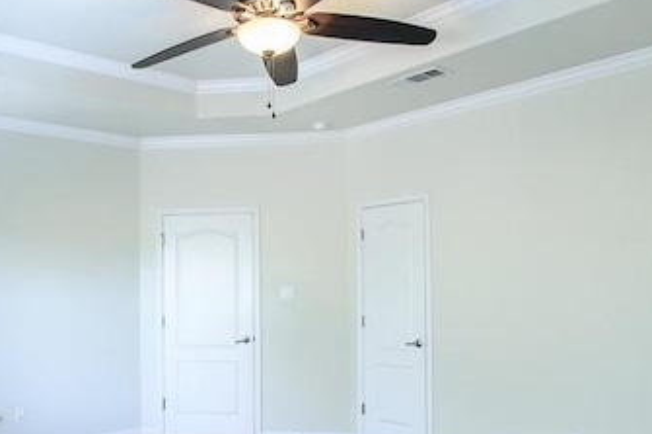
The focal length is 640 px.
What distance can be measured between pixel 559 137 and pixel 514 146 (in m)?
0.30

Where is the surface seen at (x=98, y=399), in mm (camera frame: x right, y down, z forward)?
(-1944, 1566, 5163)

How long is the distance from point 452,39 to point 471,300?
6.19 ft

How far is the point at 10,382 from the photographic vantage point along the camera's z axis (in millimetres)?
4664

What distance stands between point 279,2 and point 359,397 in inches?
143

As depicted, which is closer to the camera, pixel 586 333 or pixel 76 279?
pixel 586 333

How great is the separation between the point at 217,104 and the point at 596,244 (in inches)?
113

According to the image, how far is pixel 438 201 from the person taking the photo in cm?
519

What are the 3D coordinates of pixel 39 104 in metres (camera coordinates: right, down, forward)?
(-2.09, -0.83, 4.50)

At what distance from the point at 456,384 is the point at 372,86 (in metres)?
2.26

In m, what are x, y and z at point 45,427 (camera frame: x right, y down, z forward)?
(-2.27, 1.71, 4.81)

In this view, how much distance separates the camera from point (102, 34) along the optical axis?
13.1 feet

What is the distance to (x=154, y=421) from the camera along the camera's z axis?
544 centimetres

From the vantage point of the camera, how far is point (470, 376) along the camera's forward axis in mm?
4877

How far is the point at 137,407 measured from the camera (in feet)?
17.8

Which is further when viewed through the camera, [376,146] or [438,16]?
[376,146]

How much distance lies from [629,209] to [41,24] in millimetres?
3738

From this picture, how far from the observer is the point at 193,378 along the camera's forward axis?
554cm

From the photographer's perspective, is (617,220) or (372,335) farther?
(372,335)

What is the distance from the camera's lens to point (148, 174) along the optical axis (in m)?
5.70

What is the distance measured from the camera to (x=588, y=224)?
4.44 meters
